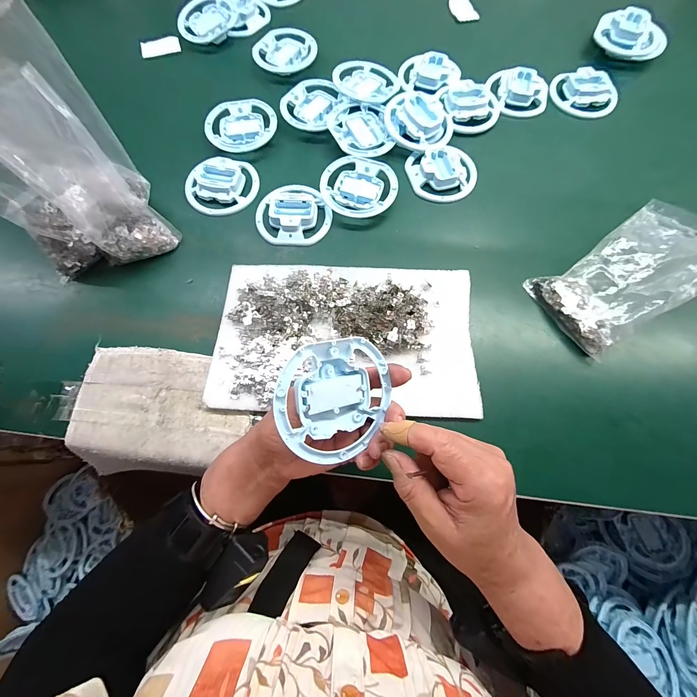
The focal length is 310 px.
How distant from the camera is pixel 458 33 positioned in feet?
1.90

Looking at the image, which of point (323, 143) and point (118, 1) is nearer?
point (323, 143)

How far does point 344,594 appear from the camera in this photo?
0.978 ft

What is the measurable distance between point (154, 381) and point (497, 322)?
1.390ft

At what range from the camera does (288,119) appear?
48.2 centimetres

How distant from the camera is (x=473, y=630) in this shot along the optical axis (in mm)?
261

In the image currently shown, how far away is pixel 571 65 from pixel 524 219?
14.46 inches

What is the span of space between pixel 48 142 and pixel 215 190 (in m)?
0.17

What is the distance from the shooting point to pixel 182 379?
366 millimetres

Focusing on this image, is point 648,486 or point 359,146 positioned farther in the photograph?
point 359,146

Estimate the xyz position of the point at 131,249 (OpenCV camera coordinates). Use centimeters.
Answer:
(-27.9, -12.7, 40.0)

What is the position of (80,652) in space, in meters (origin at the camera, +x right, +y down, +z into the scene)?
(-0.217, 0.246, 0.253)

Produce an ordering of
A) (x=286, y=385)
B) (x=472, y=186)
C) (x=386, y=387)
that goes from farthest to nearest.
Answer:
(x=472, y=186) > (x=386, y=387) > (x=286, y=385)

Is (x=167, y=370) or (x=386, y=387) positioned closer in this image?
(x=386, y=387)

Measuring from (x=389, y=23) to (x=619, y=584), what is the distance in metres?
1.10

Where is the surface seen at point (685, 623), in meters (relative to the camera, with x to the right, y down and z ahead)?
(0.529, 0.433, 0.490)

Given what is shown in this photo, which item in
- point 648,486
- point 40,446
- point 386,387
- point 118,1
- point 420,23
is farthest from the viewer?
point 118,1

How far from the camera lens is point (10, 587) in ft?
2.39

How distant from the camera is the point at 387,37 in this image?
0.57m

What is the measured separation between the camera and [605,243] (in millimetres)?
395

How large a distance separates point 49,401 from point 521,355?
1.876 ft

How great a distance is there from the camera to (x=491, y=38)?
57.9cm

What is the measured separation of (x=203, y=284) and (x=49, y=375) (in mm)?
213
